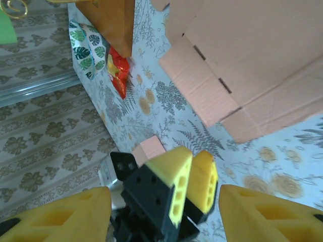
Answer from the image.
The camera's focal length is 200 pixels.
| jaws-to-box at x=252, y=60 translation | Right: 8 centimetres / up: 5 centimetres / forward: 12 centimetres |
